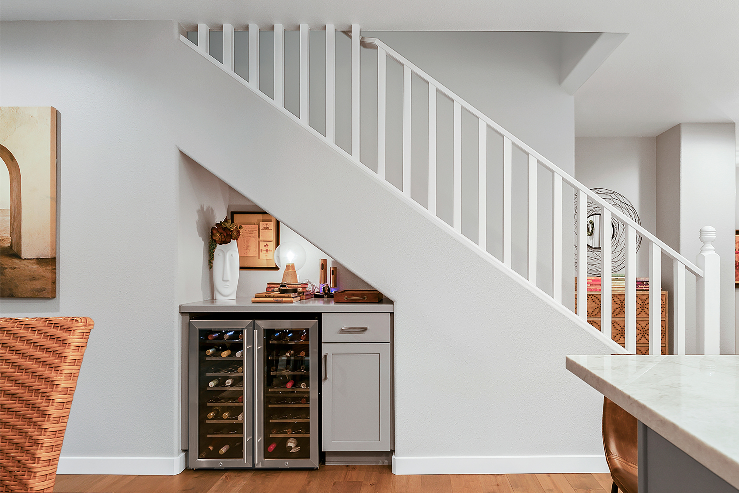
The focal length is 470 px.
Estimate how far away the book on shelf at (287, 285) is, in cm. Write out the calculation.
Endpoints: (266, 285), (308, 286)
Real size ≈ 29.3 cm
Size in pixels = √((308 - 266)² + (286 - 285)²) = 42 px
Depth = focal length · real size / size in pixels = 470 · 29.3 / 42 = 327.9 cm
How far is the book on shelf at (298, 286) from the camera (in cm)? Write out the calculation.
Endpoints: (266, 288), (308, 287)
Real size ≈ 30.1 cm
Size in pixels = √((308 - 266)² + (288 - 287)²) = 42 px
Depth = focal length · real size / size in pixels = 470 · 30.1 / 42 = 336.8 cm
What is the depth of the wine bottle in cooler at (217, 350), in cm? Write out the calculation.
Endpoints: (205, 353), (227, 348)
Real size ≈ 12.9 cm
Size in pixels = √((227 - 205)² + (353 - 348)²) = 23 px
Depth = focal length · real size / size in pixels = 470 · 12.9 / 23 = 263.6 cm
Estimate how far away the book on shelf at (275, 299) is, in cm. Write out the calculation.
Endpoints: (251, 300), (300, 299)
Real size ≈ 30.7 cm
Size in pixels = √((300 - 251)² + (300 - 299)²) = 49 px
Depth = focal length · real size / size in pixels = 470 · 30.7 / 49 = 294.5 cm
